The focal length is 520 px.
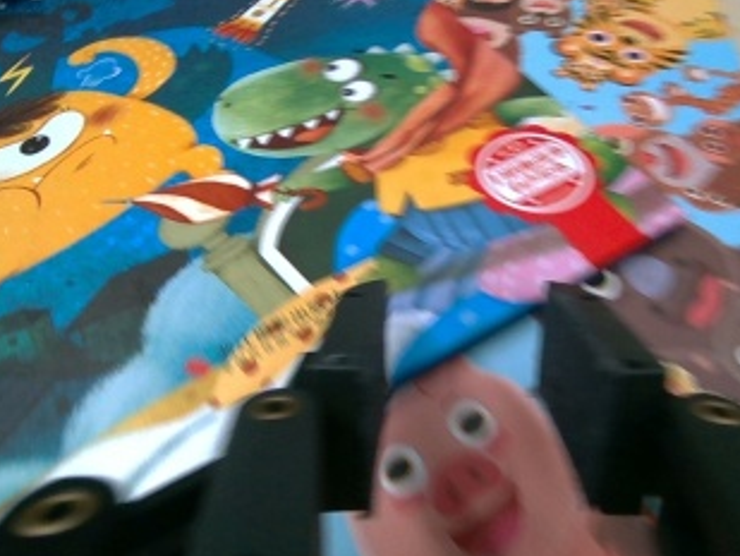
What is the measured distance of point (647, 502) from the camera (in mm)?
71

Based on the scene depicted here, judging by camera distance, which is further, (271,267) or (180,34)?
(180,34)

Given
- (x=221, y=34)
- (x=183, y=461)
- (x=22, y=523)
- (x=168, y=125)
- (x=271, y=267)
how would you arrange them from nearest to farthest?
(x=22, y=523) → (x=183, y=461) → (x=271, y=267) → (x=168, y=125) → (x=221, y=34)

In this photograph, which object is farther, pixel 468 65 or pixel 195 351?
pixel 468 65

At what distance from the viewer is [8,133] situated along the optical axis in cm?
17.6

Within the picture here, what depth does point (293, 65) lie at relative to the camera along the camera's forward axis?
184 mm

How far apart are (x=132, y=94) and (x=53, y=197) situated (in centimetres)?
4.6

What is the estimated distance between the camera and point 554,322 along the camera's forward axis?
0.09 m

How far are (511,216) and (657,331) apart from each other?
0.05m

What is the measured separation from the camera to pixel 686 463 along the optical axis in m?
0.06

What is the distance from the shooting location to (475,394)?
116mm

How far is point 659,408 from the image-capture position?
6.7 cm

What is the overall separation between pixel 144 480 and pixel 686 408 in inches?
3.32

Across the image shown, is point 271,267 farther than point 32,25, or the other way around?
point 32,25

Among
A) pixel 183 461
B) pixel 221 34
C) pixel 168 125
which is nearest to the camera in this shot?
pixel 183 461

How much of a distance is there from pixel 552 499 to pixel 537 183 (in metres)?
0.08

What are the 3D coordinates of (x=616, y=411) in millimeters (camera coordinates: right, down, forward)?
(33, 18, 68)

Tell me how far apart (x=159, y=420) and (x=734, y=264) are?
0.14 metres

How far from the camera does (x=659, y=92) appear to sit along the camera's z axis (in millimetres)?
166

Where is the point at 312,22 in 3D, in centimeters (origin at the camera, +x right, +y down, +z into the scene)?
(-2.1, -9.6, 19.8)

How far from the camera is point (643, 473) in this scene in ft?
0.23

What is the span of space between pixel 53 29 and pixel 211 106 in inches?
3.35

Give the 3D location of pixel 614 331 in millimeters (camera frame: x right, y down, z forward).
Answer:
(37, 8, 76)
